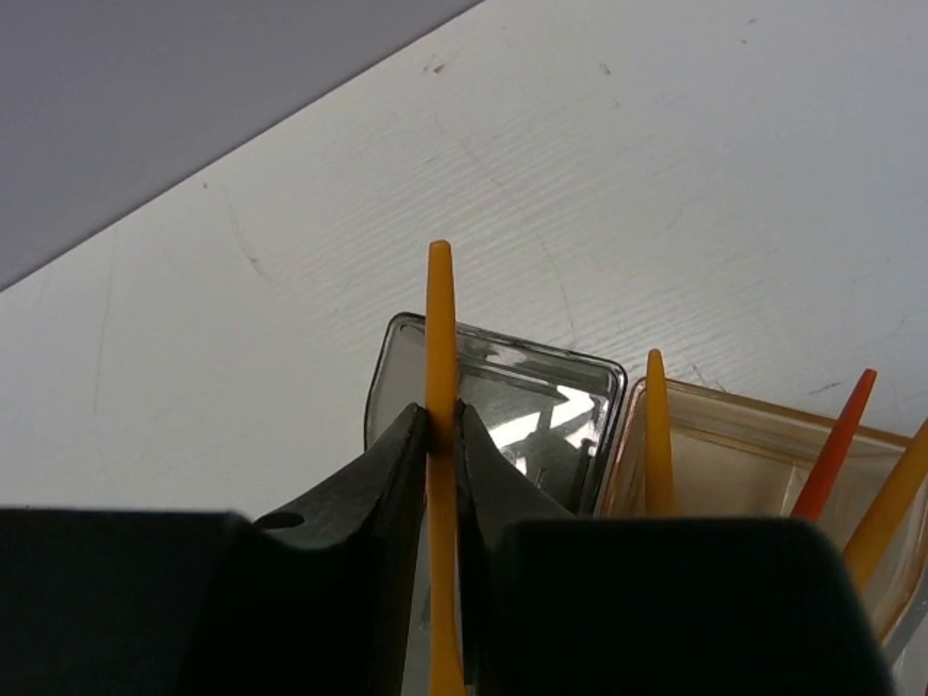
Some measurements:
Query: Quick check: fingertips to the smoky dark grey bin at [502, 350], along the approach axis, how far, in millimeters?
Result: 30 millimeters
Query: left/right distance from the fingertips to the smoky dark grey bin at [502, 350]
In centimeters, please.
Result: right 2 centimeters
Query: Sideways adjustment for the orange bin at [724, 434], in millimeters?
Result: right 107 millimeters
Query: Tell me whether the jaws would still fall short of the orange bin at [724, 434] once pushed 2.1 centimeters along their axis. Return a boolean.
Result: true
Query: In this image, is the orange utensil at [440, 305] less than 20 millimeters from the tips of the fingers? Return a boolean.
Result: false
